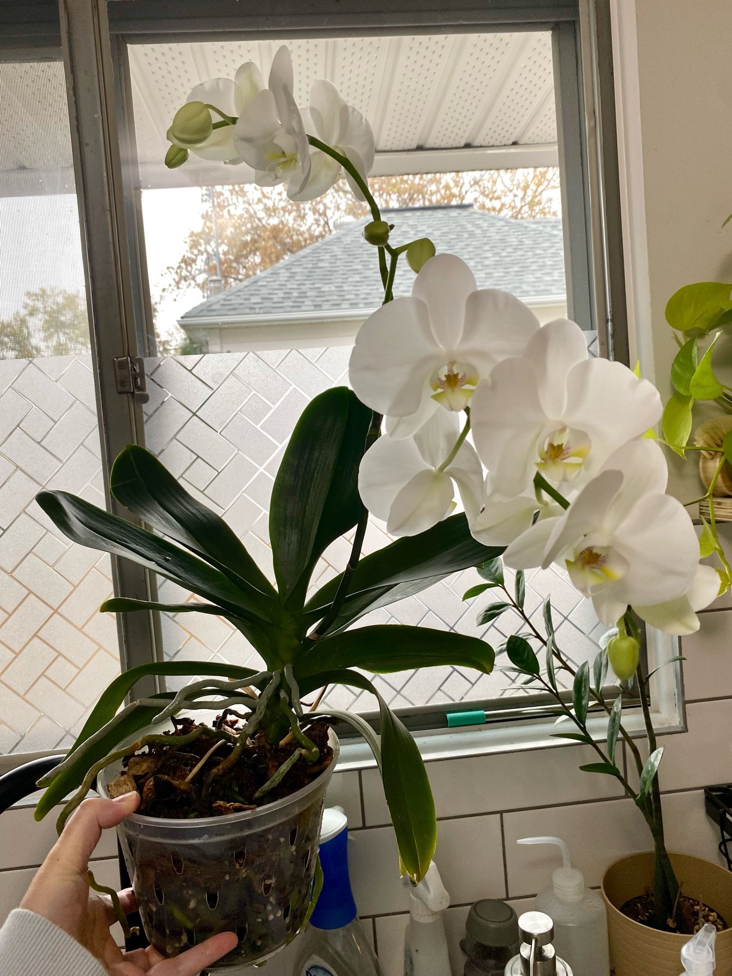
1. Compute the depth of the clear plastic pot near (x=224, y=870) in camera coordinates. Reply in plain English.
Roughly 52.0 cm.
2. Please tell me the depth of the potted plant near (x=261, y=717) as seen from the camera. Reply in plain English.
Maybe 55.0 cm.
3. Depth of the spot at pixel (x=375, y=358) from the viewer? Reply in plain English.
The camera is 42.5 cm from the spot at pixel (x=375, y=358).
4. In this image, is the spot at pixel (x=218, y=91) over 40 cm away from the camera? Write 1 for yes and 0 for no.
1
5. Farther one, the spot at pixel (x=448, y=297) or the spot at pixel (x=139, y=483)? Reply in plain English.
the spot at pixel (x=139, y=483)
